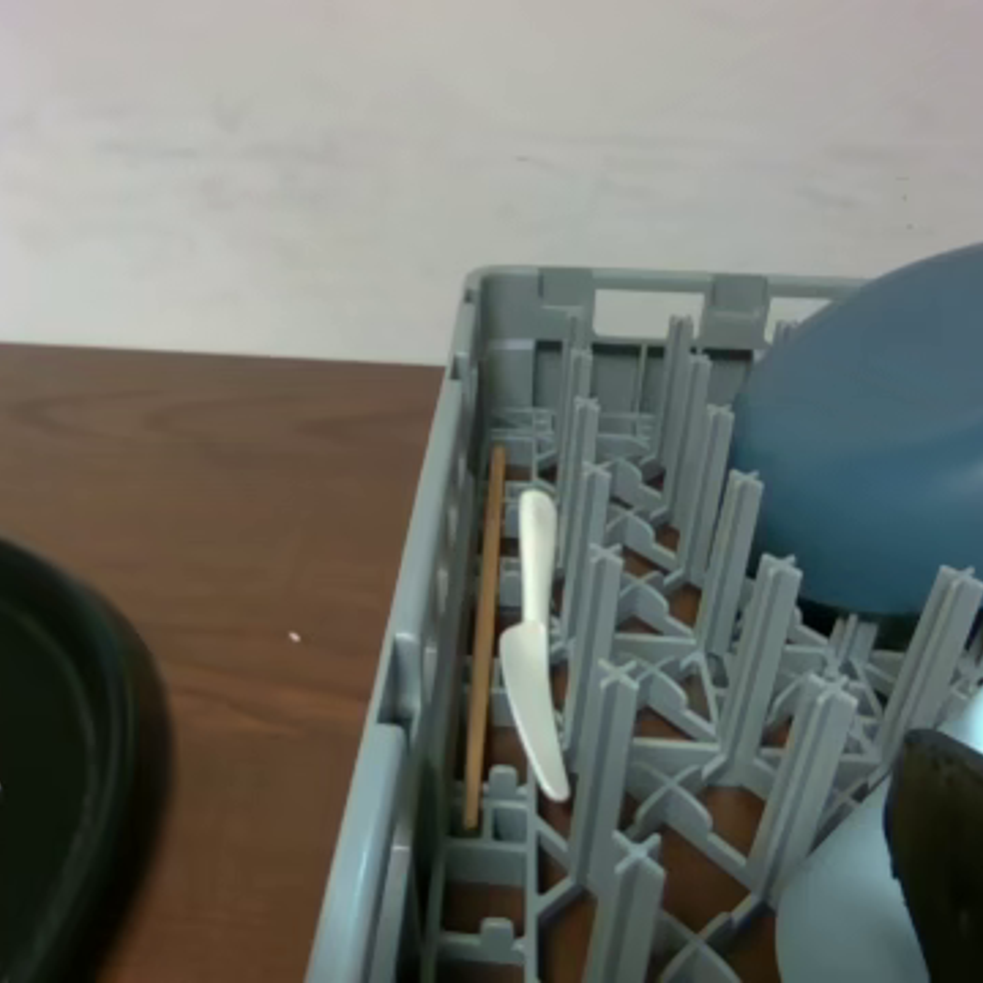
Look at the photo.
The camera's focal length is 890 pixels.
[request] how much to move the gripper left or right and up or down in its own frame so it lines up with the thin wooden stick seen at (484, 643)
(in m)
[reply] 0.017 m right / 0.121 m down
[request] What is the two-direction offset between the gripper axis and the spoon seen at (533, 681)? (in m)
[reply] 0.033 m right / 0.121 m down
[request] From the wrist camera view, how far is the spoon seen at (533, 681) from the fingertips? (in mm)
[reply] approximately 224 mm
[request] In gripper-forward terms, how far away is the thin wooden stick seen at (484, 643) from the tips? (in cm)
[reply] approximately 20.9 cm
